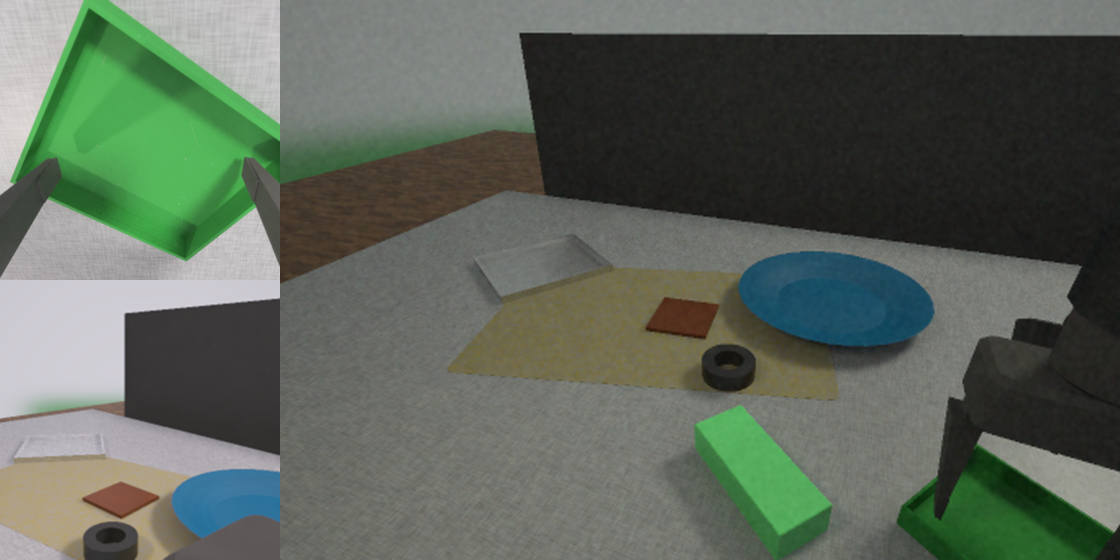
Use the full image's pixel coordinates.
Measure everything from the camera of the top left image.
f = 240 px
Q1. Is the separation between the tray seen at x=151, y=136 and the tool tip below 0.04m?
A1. Yes.

